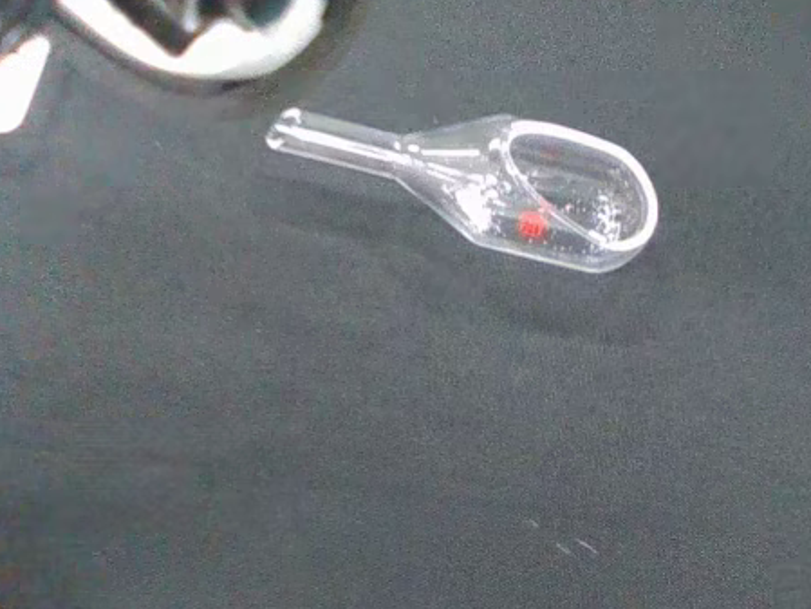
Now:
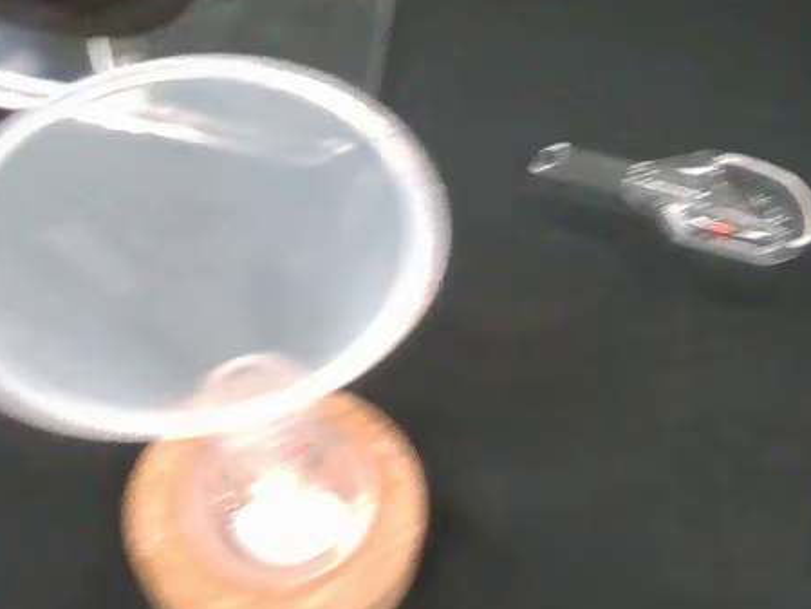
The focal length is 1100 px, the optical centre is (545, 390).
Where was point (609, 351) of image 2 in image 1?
[358, 395]
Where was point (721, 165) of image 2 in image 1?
[524, 137]
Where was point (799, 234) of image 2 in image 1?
[633, 230]
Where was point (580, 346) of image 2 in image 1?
[318, 388]
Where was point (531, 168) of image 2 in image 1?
[280, 141]
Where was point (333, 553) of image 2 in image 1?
out of view
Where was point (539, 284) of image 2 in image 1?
[269, 302]
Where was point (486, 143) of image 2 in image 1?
[220, 107]
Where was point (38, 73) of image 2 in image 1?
out of view
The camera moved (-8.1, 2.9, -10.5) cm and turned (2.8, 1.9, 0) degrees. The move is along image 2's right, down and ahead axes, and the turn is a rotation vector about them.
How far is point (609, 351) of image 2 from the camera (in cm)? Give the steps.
Same point in image 1: (358, 395)
Lens distortion: small
Without the rotation = (358, 395) rotated by (-2.8, -1.9, 0) degrees = (320, 449)
Shift in x = 320 - 609 = -289 px
Pixels from centre = 320 - 545 = -225 px
Depth = (focal length * move right - pixels from centre * move ahead) / shift = (1100 * (-8.1) - (-225) * (-10.5)) / (-289) = (-8910 - 2362.5) / (-289) = -11272.5 / (-289) = 39.0 cm
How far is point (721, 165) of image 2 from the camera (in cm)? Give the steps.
Same point in image 1: (524, 137)
Lens distortion: small
Without the rotation = (524, 137) rotated by (-2.8, -1.9, 0) degrees = (488, 193)
Shift in x = 488 - 721 = -233 px
Pixels from centre = 488 - 545 = -57 px
Depth = (focal length * move right - pixels from centre * move ahead) / shift = (1100 * (-8.1) - (-57) * (-10.5)) / (-233) = (-8910 - 598.5) / (-233) = -9508.5 / (-233) = 40.8 cm
